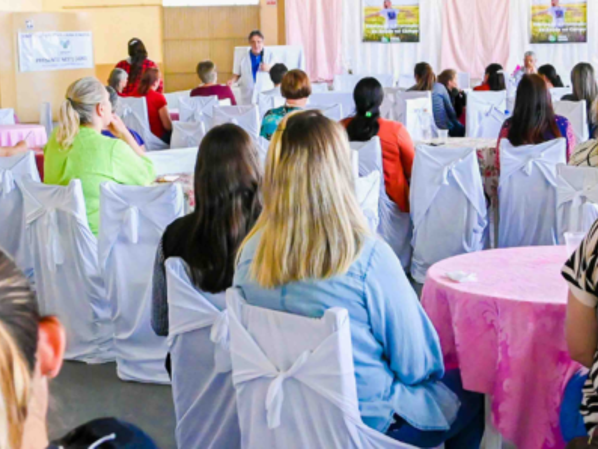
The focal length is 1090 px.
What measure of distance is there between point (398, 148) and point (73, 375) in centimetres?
228

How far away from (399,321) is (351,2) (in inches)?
497

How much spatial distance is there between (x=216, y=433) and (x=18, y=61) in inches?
459

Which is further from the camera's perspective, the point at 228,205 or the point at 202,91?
the point at 202,91

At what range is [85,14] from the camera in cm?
1540

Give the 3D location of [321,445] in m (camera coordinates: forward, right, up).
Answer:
(2.41, 0.05, -0.49)

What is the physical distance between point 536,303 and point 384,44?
12.4 meters

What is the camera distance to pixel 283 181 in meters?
2.51

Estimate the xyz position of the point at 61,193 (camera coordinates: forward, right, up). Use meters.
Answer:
(4.48, -0.96, 0.13)

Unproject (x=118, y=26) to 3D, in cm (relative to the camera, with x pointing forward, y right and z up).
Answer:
(1650, -269, 296)

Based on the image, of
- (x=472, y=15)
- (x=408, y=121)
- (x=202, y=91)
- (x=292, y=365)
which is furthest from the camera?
(x=472, y=15)

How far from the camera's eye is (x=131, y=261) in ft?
14.1

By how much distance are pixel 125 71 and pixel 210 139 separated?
7.57 m

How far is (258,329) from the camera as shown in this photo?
95.3 inches

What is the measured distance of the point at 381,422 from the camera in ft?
8.36

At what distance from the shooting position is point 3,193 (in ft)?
17.5

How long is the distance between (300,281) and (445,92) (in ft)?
20.8

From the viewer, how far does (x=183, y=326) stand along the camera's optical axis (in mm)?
3168

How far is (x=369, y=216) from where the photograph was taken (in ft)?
14.4

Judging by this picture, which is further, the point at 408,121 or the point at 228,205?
the point at 408,121

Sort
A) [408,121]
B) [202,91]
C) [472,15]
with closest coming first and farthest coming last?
1. [408,121]
2. [202,91]
3. [472,15]

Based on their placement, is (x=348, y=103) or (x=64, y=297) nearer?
(x=64, y=297)

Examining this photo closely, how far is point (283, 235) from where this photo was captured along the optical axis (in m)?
2.50
